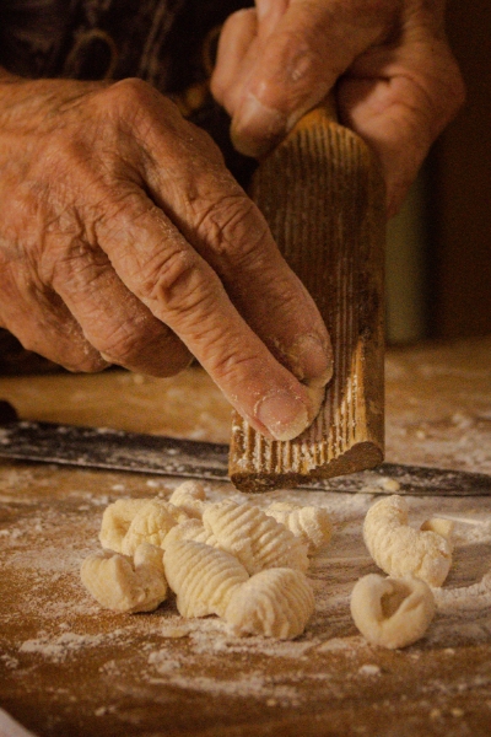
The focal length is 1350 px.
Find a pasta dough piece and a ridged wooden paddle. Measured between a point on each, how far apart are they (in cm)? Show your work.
Pasta dough piece: at (253, 537), depth ≈ 41.7 cm
Ridged wooden paddle: at (344, 292), depth ≈ 46.2 cm
Gap across the image ≈ 8.4 cm
Depth gap = 46.2 - 41.7 = 4.5 cm
Straight-line distance = sqrt(gap across the image^2 + depth gap^2) = sqrt(8.4^2 + 4.5^2) = 9.5 cm
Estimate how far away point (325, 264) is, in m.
0.47
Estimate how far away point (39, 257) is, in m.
0.47
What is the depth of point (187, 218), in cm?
44.5
